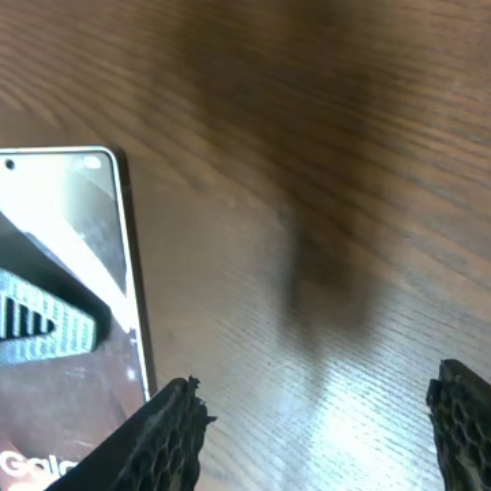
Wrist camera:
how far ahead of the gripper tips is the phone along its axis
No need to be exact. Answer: 7 cm.
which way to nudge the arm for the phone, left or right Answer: Left.
